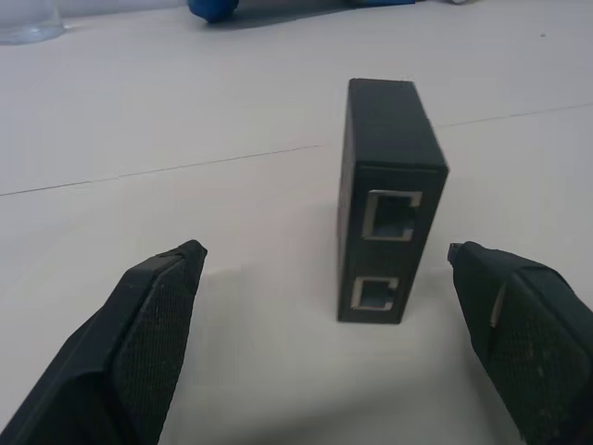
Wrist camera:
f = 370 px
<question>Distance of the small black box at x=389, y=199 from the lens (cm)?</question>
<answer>I'd estimate 7.9 centimetres.</answer>
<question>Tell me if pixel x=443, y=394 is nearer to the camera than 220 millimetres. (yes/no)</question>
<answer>yes</answer>
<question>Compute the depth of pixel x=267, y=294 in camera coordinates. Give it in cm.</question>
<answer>The camera is 11.1 centimetres from pixel x=267, y=294.</answer>
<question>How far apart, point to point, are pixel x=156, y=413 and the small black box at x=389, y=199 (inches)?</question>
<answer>Approximately 2.5 inches.</answer>
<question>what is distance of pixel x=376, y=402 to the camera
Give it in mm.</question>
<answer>Around 88 millimetres.</answer>
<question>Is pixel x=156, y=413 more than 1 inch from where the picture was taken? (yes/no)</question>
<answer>yes</answer>
